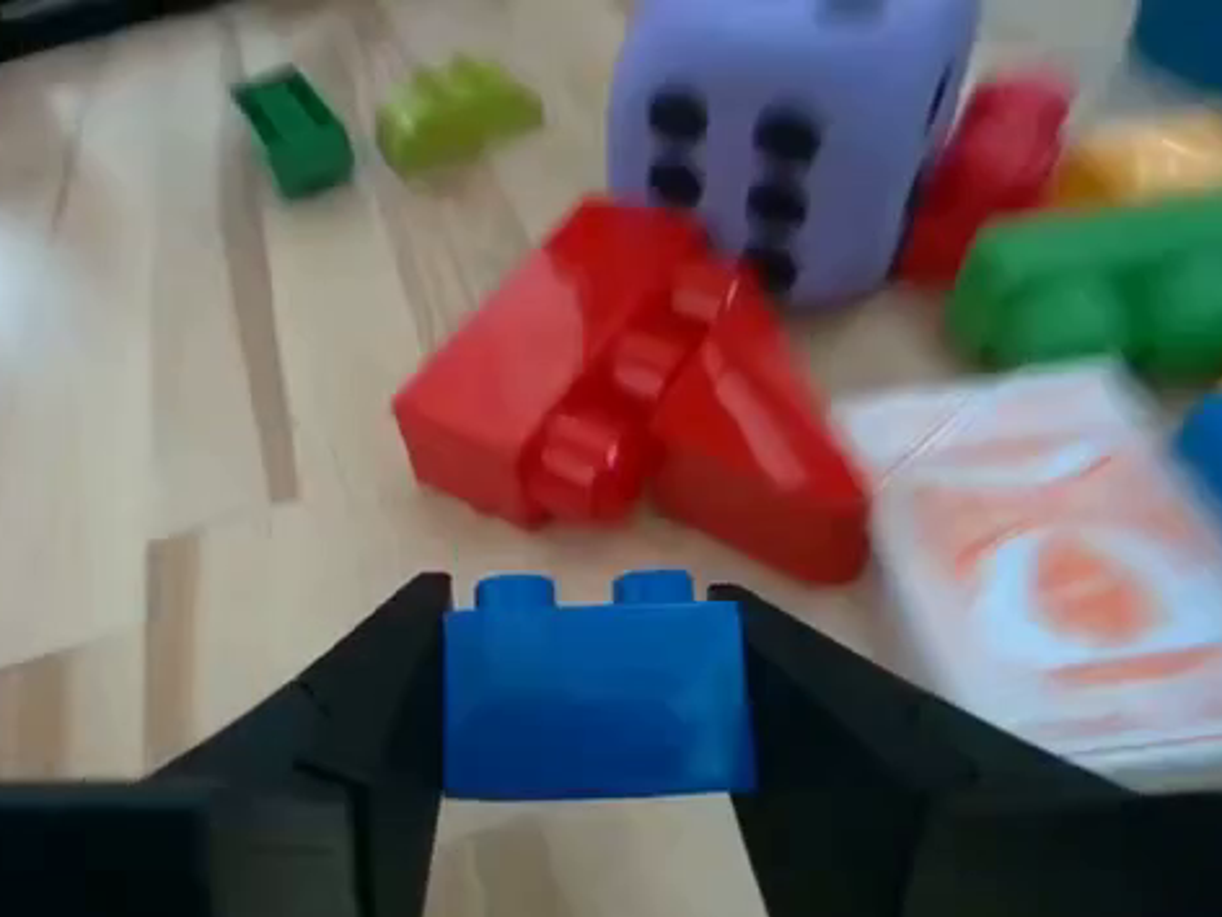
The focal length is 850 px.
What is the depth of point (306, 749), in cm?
6.3
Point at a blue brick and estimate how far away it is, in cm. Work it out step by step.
Pixel: (596, 682)
Opposite edges: (593, 603), (600, 797)
Apparent span = √((600 − 593)² + (797 − 603)²) = 194 px
Actual span ≈ 1.9 cm
Depth = focal length × actual span / apparent span = 850 × 1.9 / 194 = 8.3 cm
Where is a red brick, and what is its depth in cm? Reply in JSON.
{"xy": [617, 402], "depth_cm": 20.9}
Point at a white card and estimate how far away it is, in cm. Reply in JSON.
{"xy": [1057, 573], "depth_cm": 17.0}
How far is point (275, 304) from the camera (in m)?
0.29
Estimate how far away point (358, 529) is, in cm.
22.6
